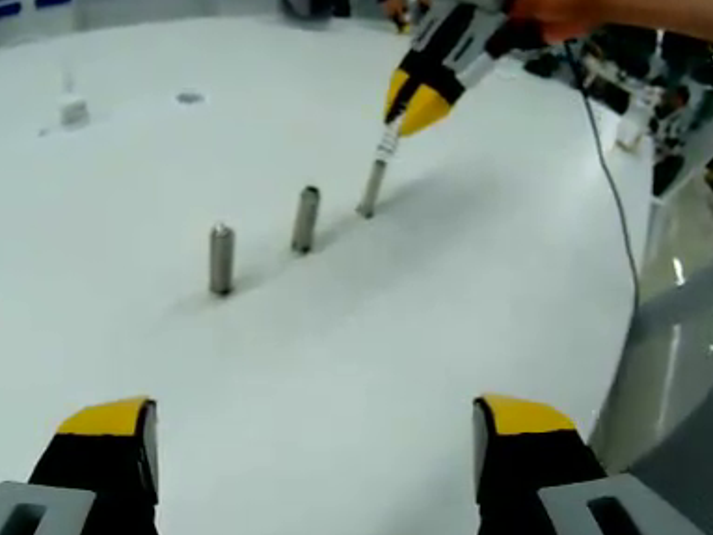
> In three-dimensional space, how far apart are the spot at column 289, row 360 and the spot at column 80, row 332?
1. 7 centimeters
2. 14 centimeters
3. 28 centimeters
2
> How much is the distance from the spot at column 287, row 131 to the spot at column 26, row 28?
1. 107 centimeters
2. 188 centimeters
2
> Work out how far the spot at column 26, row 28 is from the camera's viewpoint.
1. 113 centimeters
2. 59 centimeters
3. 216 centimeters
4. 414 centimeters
1
